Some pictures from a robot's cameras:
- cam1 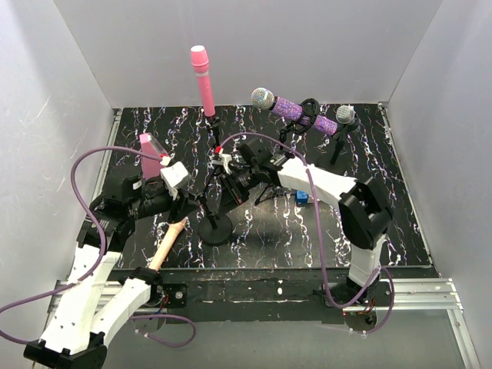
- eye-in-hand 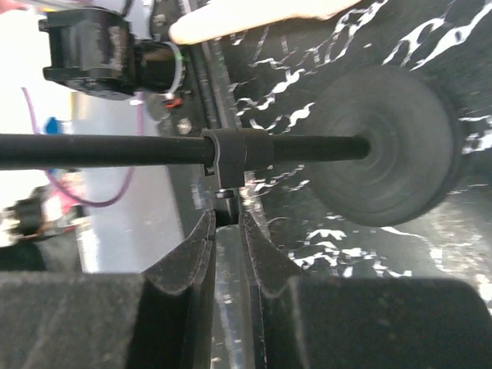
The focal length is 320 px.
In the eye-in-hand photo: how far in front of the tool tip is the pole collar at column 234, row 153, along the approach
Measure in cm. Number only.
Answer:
2.0
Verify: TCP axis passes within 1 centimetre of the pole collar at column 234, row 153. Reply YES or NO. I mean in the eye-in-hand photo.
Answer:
NO
